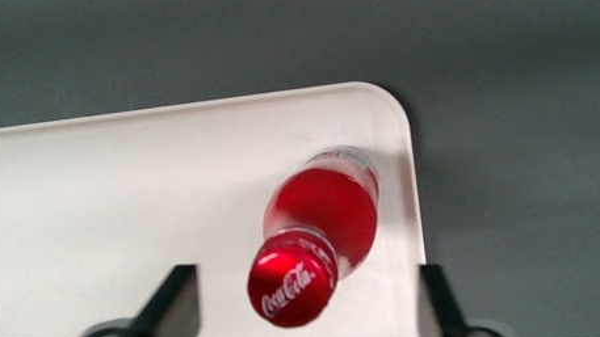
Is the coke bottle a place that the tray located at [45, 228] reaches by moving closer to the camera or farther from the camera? closer
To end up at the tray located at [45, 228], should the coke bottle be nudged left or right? left
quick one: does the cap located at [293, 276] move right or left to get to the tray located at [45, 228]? left
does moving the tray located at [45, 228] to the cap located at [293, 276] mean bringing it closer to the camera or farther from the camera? closer
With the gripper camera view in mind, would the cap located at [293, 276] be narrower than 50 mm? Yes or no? yes
